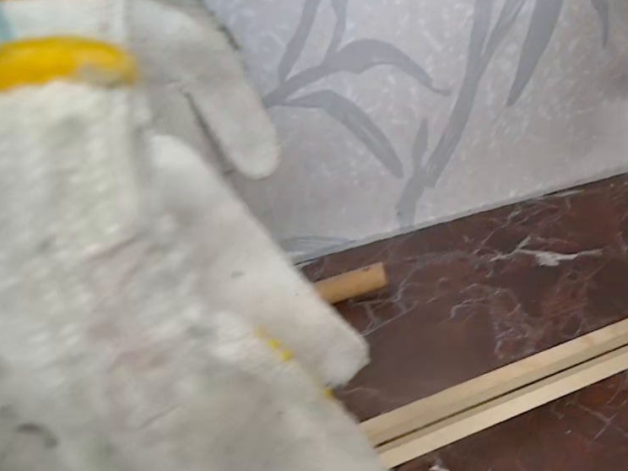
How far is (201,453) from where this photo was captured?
0.14 metres

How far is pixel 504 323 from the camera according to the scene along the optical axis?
475mm

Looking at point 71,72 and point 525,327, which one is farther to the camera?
point 525,327

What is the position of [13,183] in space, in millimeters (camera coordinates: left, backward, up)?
(46, -108, 7)

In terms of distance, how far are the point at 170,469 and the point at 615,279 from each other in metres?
0.47

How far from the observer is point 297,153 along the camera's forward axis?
0.61m

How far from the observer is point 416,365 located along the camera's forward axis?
46.6cm

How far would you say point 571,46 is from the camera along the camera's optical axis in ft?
1.89

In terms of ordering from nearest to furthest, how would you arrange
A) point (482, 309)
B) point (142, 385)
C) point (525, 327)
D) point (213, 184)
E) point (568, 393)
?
point (142, 385) → point (213, 184) → point (568, 393) → point (525, 327) → point (482, 309)

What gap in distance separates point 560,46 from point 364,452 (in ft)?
1.77

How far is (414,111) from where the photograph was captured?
1.956 ft

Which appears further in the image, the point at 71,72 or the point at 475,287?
the point at 475,287

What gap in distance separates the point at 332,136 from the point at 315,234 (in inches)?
4.19

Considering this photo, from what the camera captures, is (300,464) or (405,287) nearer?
(300,464)

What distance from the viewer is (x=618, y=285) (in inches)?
18.56

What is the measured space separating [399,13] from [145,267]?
487 millimetres

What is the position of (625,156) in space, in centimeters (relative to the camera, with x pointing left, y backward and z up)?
(-38.0, -64.3, 9.4)

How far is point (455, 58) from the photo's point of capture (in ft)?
1.89

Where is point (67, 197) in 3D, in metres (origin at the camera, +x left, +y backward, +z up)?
(0.039, -0.111, 0.005)

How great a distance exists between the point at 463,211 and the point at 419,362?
9.58 inches

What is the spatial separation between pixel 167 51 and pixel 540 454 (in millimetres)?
323

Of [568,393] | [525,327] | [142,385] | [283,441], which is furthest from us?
[525,327]

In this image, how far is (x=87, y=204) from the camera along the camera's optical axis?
0.11m
